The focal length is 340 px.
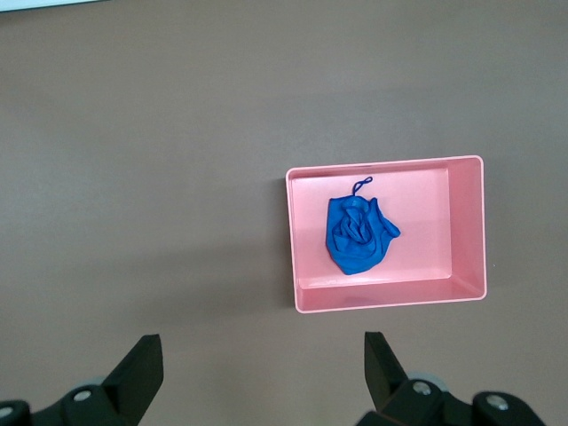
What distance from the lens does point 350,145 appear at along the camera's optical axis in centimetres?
64.7

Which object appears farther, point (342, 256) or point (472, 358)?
point (472, 358)

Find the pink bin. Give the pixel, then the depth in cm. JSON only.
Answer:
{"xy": [466, 223], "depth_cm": 60.7}

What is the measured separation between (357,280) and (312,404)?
0.269m

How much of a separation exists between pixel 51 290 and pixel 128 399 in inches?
27.25

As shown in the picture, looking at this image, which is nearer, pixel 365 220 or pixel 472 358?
pixel 365 220

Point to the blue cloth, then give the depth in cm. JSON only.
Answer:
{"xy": [358, 233], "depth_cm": 62.3}

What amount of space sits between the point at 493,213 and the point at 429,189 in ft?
0.446

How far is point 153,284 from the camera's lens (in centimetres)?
66.9

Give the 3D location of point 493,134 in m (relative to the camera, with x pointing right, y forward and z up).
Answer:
(0.393, 0.644, 0.151)

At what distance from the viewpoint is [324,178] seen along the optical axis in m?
0.651

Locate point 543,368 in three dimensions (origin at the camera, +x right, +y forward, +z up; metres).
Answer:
(0.516, 0.682, -0.309)

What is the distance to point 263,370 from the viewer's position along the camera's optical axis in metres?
0.683

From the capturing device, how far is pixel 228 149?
648 millimetres

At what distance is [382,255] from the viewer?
635 millimetres

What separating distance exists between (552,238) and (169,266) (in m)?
0.747

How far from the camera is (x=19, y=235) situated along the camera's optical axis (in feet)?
2.170

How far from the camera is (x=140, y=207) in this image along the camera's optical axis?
2.155 ft
